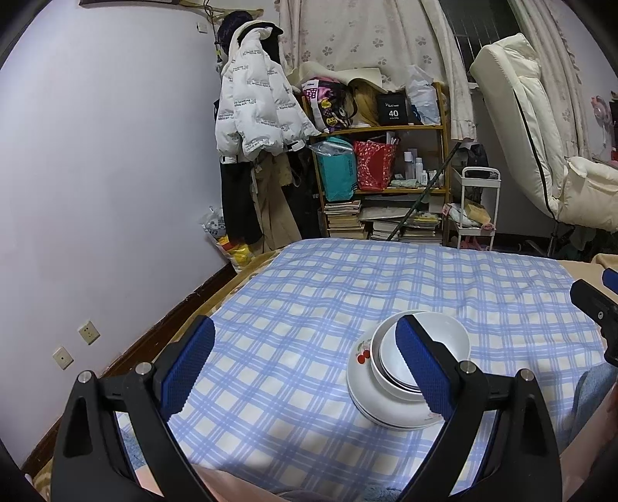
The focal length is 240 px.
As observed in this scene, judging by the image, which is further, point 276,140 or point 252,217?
point 252,217

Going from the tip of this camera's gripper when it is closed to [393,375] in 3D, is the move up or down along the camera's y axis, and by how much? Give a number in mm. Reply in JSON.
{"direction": "down", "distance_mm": 113}

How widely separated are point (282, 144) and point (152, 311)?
1032mm

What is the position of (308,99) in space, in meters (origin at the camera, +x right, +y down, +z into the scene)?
(0.013, -0.760, 1.018)

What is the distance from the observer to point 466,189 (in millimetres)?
1025

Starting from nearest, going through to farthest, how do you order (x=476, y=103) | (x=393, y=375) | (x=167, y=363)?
(x=167, y=363), (x=393, y=375), (x=476, y=103)

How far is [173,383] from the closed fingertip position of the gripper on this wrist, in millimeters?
82

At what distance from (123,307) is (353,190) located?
1.306 meters

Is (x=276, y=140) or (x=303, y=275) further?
(x=276, y=140)

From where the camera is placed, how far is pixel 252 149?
0.855 m

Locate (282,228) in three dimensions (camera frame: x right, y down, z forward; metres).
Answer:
(-0.130, -0.126, 1.326)

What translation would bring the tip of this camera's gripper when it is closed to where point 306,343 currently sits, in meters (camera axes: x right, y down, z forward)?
(0.002, 0.124, 0.260)

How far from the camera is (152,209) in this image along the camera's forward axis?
3.262 feet

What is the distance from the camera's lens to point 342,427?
0.246m

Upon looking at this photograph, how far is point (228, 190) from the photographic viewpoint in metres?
1.158

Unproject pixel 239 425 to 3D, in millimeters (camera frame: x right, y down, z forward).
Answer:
(-93, 245, 260)

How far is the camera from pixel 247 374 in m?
0.347

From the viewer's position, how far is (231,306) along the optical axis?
532 millimetres

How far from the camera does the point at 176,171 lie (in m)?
1.076

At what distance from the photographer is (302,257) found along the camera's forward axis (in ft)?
2.245

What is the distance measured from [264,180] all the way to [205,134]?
1.616ft

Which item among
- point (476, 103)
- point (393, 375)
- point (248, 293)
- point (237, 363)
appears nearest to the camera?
point (393, 375)

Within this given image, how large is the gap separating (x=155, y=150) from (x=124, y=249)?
510mm

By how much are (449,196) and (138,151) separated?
1.550m

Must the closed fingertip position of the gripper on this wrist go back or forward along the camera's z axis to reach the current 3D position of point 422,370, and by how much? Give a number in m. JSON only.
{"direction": "back", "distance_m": 0.053}

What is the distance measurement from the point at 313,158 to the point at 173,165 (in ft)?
2.522

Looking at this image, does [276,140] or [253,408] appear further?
[276,140]
